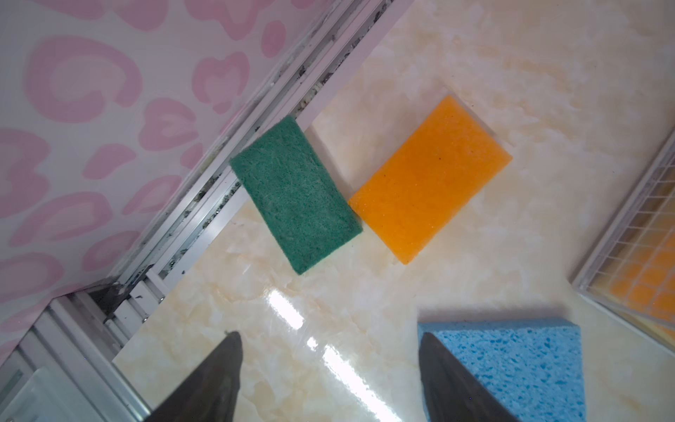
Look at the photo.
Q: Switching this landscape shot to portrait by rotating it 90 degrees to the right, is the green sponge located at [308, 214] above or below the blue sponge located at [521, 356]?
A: Above.
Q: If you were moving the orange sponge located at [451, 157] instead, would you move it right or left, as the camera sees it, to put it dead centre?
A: Left.
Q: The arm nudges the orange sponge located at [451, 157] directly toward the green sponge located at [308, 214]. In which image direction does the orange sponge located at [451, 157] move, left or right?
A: Left.
